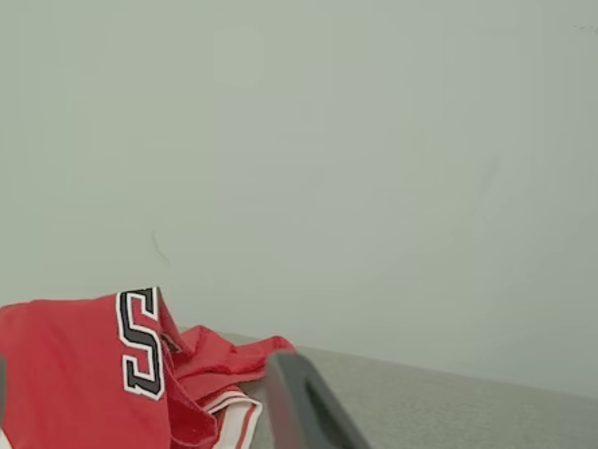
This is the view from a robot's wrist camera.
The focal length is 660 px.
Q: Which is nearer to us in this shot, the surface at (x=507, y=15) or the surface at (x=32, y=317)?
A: The surface at (x=32, y=317)
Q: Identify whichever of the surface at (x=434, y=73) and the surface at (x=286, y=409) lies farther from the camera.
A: The surface at (x=434, y=73)
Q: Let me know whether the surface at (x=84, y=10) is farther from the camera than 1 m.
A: No
